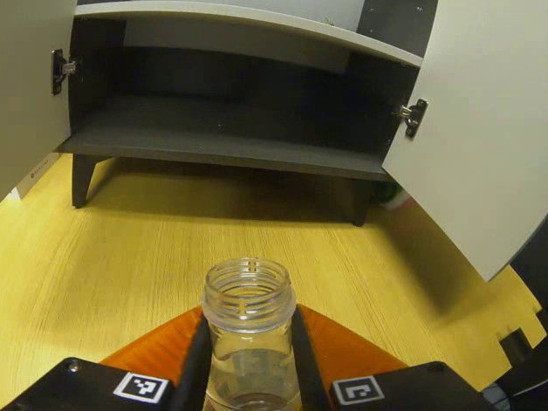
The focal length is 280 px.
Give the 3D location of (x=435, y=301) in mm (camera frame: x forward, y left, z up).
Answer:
(341, -241, -164)

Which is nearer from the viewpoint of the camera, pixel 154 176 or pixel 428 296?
pixel 428 296

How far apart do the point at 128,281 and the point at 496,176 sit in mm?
405

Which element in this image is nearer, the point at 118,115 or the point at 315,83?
the point at 118,115

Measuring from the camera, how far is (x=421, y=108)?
28.9 centimetres

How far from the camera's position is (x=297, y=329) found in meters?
0.120

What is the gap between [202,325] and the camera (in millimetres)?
119

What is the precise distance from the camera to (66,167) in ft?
1.336

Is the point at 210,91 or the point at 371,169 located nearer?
the point at 371,169

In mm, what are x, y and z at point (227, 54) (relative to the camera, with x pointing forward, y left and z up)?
(449, 85, 322)

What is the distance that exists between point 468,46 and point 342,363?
1.154 ft

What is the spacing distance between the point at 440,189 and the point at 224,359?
0.281 m

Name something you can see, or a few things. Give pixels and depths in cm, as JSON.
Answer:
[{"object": "cabinet", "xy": [232, 126], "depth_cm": 38.1}, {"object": "wooden table", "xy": [66, 267], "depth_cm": 26.3}]

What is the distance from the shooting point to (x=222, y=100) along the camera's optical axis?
0.485 m

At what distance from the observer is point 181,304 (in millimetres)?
275

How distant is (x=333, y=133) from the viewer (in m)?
0.443

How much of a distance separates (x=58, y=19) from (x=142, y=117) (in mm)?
213

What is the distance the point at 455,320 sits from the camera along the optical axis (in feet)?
1.030
